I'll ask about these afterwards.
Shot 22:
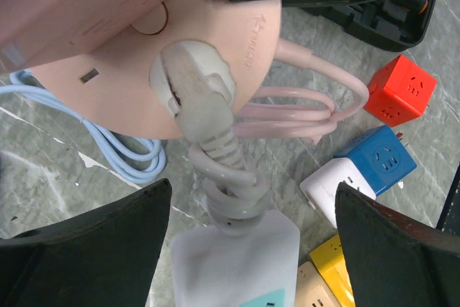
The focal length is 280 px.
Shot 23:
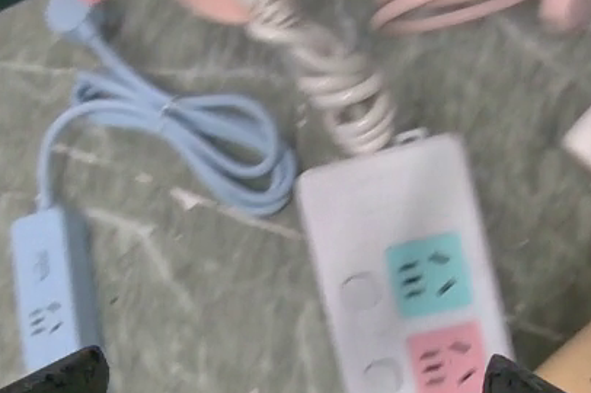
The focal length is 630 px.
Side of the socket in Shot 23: right.
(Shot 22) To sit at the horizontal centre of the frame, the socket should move left.
